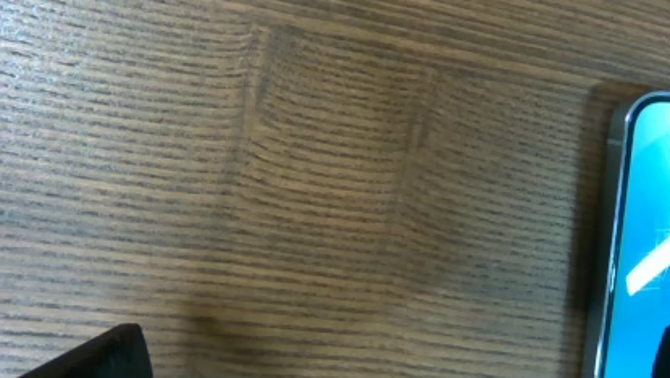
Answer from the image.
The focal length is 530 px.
The point at <317, 113> lies at roughly 0.115 m from the camera.
The Euclidean distance from the point at <425, 133> to the point at <191, 167> measures 0.051 m.
Along the camera's viewing axis, the point at <191, 167> is 0.115 m out.
